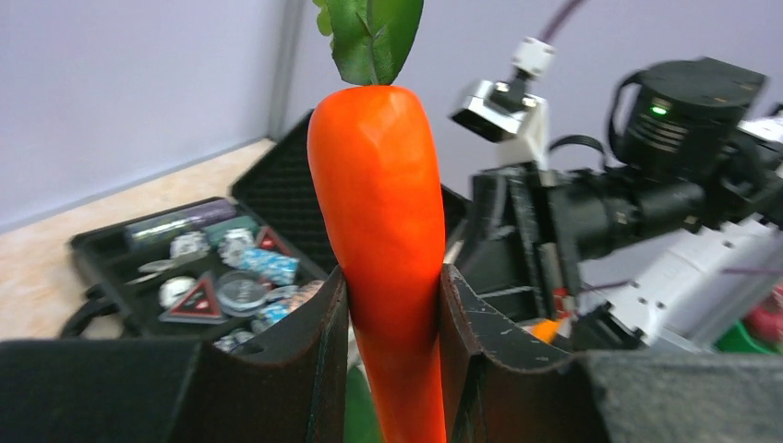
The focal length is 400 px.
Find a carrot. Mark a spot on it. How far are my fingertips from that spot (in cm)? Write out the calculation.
Where the fingertips would meet: at (398, 273), depth ≈ 14.9 cm
Carrot: at (370, 143), depth ≈ 11.0 cm
Forward = object depth - fingertip depth = 11.0 - 14.9 = -3.9 cm
Right of the fingertips ≈ -0.8 cm
Down from the fingertips ≈ -4.1 cm
Distance = sqrt(forward^2 + right^2 + down^2) = sqrt((-3.9)^2 + (-0.8)^2 + (-4.1)^2) = 5.7 cm
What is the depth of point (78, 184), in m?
0.596
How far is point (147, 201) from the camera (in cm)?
64.0
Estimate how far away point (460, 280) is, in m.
0.126
